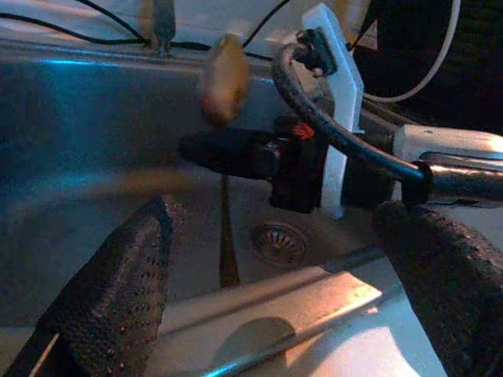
Question: If a banner gradually covered the image from the top down, which of the faucet or the sink drain would be hidden first?
Answer: The faucet

Question: Scanning sideways across the image, starting from which edge, right or left, would the faucet turn up sooner?
Answer: Left

Question: If the faucet started tipping sideways toward the sink drain, which side of the faucet, left or right as the camera sees it, would need a brace?
Answer: Right

